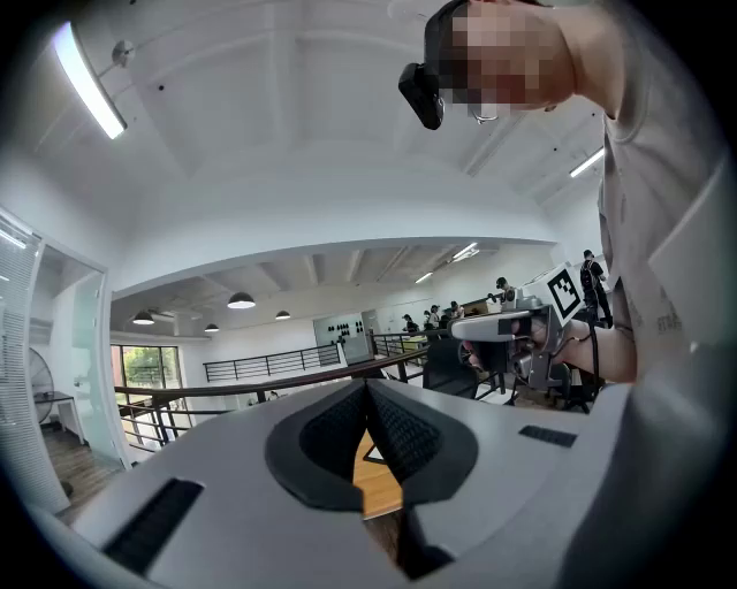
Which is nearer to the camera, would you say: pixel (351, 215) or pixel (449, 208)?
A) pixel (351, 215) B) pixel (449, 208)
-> A
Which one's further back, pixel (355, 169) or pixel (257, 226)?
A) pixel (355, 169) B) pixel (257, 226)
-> A
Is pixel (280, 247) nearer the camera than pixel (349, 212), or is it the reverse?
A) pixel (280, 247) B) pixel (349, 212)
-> A
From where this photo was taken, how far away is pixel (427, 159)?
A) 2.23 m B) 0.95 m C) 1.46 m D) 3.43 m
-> A
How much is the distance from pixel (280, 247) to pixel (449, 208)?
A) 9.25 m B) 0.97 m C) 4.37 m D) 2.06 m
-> D
